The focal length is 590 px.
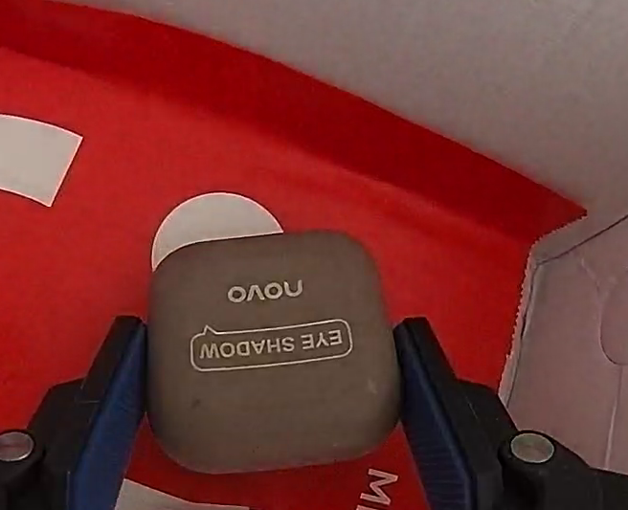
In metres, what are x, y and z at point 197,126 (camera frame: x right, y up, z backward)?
(-0.028, 0.031, -0.139)

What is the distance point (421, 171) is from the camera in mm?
138

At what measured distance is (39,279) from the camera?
0.124 meters

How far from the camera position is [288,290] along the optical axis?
11.1 cm

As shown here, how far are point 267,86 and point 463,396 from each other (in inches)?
3.04

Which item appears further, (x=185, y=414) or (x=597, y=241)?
(x=597, y=241)

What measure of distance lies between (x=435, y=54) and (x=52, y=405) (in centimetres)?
9.2

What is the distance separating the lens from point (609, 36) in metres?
0.087

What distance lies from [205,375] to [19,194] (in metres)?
0.067

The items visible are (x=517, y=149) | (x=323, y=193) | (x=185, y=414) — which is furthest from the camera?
(x=323, y=193)

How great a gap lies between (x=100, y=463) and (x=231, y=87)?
8.6cm

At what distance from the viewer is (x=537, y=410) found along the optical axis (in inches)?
5.23

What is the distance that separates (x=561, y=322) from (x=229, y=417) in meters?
0.087

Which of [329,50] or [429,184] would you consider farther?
[429,184]

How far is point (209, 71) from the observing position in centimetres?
12.6

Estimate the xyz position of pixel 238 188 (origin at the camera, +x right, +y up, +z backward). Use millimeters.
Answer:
(-18, 16, -139)

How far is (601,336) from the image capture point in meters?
0.122

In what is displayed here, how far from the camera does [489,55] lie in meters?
0.102

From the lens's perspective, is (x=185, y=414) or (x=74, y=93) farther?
(x=74, y=93)

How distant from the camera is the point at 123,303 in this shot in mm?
128

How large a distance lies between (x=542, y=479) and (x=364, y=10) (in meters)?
0.084

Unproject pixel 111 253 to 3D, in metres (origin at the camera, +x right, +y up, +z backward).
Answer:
(-0.046, 0.000, -0.130)

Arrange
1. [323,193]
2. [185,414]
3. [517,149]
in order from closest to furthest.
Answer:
[185,414]
[517,149]
[323,193]
